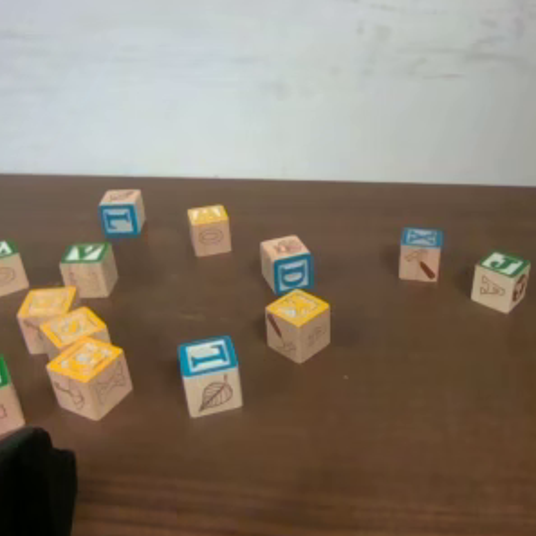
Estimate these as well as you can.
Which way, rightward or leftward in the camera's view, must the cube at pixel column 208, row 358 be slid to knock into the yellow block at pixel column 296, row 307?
rightward
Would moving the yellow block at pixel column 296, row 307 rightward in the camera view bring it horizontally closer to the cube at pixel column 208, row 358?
no
